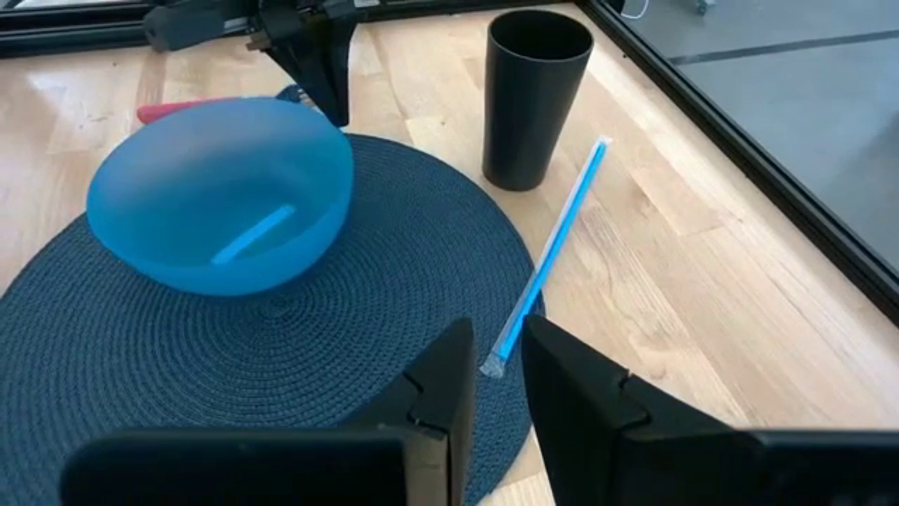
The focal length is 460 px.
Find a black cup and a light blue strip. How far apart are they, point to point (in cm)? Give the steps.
Black cup: at (538, 41), depth ~ 35.8 cm
Light blue strip: at (247, 238), depth ~ 35.7 cm
Difference in the image plane ~ 27.7 cm
Depth difference = 35.8 - 35.7 = 0.1 cm
Total distance = sqrt(difference in the image plane**2 + depth difference**2) = sqrt(27.7**2 + 0.1**2) = 27.7 cm
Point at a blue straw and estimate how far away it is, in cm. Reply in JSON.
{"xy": [495, 366], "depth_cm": 29.8}
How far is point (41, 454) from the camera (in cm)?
25.5
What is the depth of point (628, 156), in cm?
44.5
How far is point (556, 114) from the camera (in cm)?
34.5
